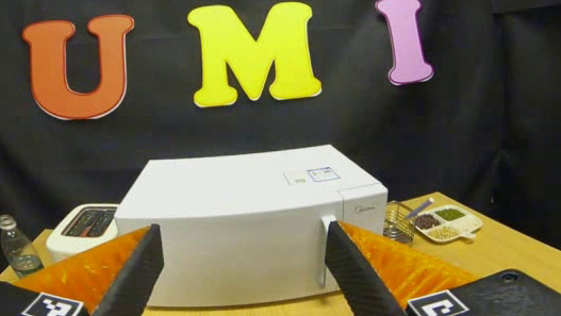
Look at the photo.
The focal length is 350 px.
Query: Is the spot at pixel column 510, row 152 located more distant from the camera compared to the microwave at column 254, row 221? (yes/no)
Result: Yes
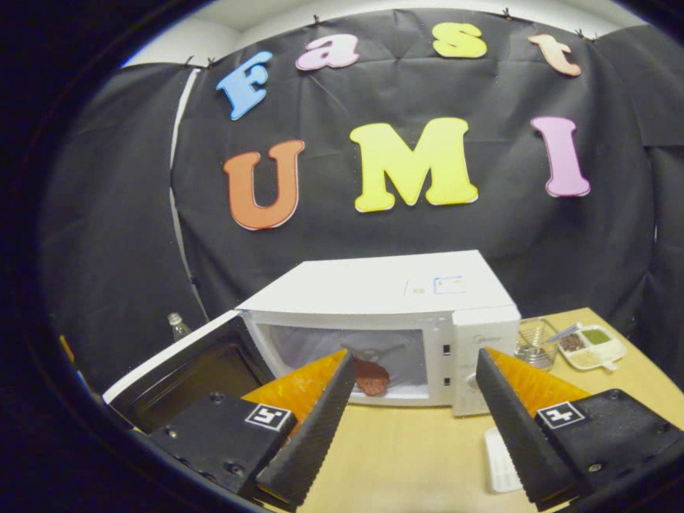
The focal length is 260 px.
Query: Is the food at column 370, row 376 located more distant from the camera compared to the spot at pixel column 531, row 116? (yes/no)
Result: No
